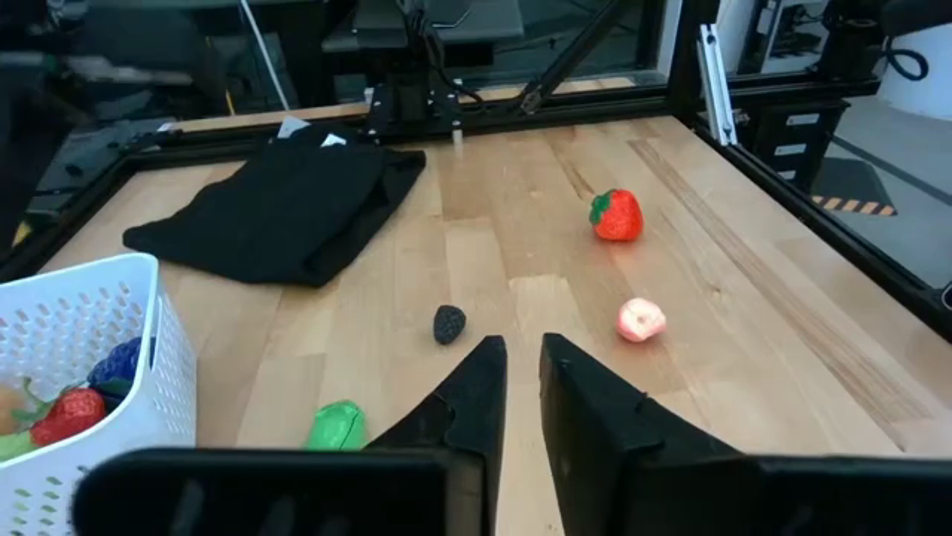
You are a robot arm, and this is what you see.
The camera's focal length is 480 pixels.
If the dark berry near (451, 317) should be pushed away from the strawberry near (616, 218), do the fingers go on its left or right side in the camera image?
Right
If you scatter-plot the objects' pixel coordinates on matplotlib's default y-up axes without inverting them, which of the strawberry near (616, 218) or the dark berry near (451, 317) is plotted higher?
The dark berry
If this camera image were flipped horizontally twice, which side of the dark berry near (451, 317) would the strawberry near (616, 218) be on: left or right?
Right
